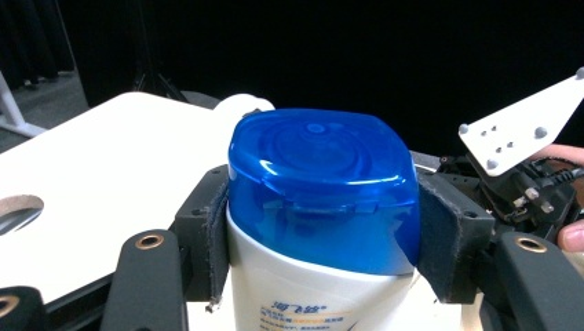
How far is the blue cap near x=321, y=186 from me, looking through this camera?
2.6in.
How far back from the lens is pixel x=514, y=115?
8.1in.
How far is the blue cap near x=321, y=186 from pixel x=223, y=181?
1.3in.
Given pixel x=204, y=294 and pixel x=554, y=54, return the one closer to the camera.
Pixel x=204, y=294.
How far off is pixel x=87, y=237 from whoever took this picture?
9.7in.
